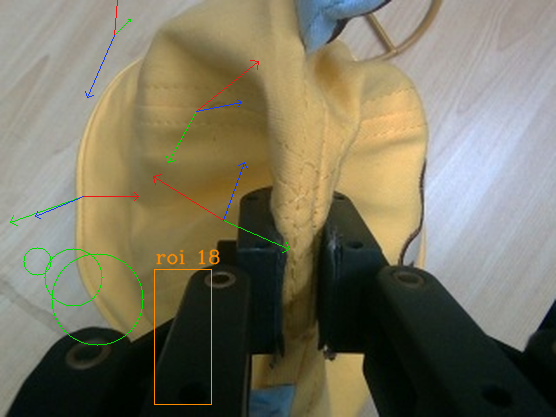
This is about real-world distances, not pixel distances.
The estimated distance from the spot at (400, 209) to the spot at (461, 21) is 22 cm.
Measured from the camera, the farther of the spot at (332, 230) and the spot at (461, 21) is the spot at (461, 21).
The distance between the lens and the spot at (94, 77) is 27 cm.
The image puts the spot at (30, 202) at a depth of 26 cm.
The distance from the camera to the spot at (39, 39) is 28 cm.
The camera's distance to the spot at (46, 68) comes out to 27 cm.
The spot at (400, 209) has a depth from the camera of 14 cm.
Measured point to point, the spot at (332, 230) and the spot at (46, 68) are 29 cm apart.
